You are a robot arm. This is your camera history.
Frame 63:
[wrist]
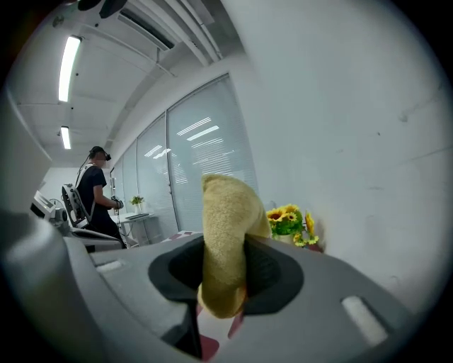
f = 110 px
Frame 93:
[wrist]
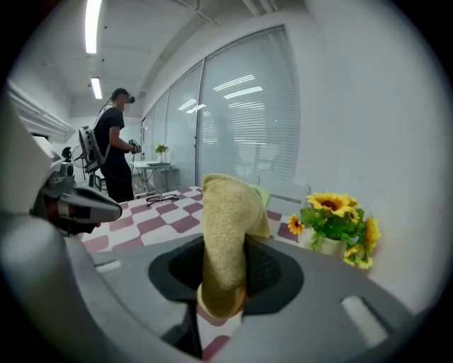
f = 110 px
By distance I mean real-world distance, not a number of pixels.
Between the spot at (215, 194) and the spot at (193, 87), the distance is 174.1 centimeters.
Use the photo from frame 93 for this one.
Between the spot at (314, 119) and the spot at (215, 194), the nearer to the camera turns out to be the spot at (215, 194).
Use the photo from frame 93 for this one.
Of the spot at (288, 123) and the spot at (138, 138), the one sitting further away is the spot at (138, 138).
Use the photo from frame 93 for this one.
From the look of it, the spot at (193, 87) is 116.3 centimeters from the camera.
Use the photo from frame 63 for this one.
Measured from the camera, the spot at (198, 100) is 115.8 centimeters away.
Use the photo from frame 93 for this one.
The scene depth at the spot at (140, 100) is 288.9 centimeters.
